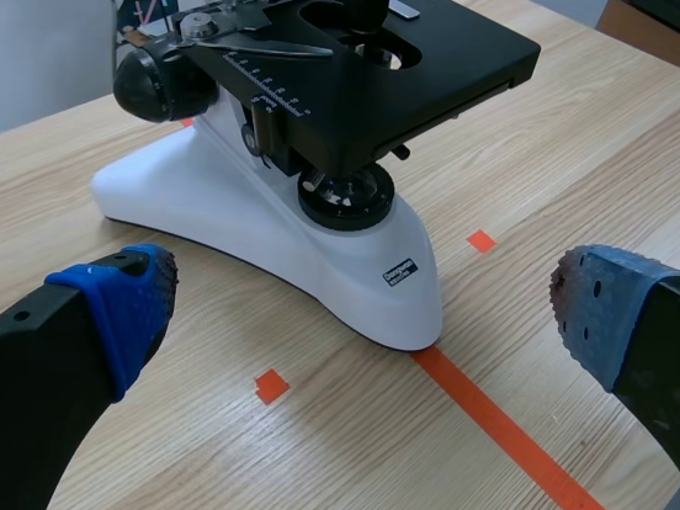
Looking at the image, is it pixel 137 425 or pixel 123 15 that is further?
pixel 123 15

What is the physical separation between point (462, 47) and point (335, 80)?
7.0 cm

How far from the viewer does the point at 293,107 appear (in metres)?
0.211

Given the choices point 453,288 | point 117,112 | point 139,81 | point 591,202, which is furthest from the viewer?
point 117,112

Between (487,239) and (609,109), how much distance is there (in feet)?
0.900

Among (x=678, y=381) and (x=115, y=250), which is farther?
(x=115, y=250)

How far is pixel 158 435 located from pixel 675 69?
0.719 metres

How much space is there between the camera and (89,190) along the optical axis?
1.413ft

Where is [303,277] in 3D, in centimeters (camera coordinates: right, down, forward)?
(-2.5, 1.6, 33.6)

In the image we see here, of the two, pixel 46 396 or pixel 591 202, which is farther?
pixel 591 202

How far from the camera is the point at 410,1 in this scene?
27.4 cm

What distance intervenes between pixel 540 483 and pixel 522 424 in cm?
3.7

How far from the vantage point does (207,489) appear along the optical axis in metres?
0.277

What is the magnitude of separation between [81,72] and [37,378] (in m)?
1.576

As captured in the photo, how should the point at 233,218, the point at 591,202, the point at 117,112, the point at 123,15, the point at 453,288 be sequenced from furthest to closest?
the point at 123,15 → the point at 117,112 → the point at 591,202 → the point at 453,288 → the point at 233,218

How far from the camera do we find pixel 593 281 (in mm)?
102

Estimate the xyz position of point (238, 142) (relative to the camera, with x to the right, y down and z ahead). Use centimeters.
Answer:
(-6.9, -7.7, 33.0)

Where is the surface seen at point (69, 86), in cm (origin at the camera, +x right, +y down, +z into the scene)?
(-76.7, -47.8, 135.6)

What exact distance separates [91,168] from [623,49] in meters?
0.667

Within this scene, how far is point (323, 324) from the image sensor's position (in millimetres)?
353

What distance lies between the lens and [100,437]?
0.291 metres

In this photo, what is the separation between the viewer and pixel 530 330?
36.0 centimetres

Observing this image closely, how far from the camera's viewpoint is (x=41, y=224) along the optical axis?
401 millimetres
